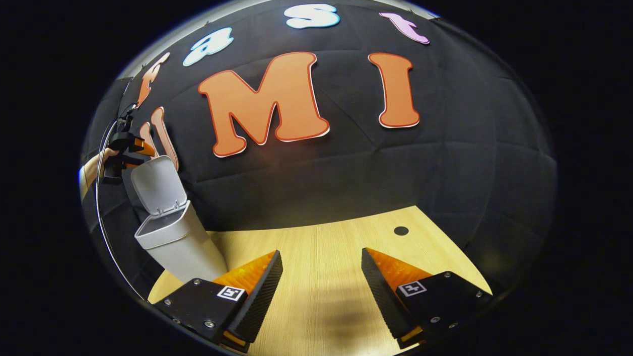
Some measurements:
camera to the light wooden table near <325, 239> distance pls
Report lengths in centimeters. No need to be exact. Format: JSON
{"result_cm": 59}
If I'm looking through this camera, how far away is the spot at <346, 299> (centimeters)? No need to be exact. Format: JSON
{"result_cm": 32}
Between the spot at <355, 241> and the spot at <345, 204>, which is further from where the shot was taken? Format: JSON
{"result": "spot at <345, 204>"}
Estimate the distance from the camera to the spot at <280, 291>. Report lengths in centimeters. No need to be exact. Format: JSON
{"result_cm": 38}
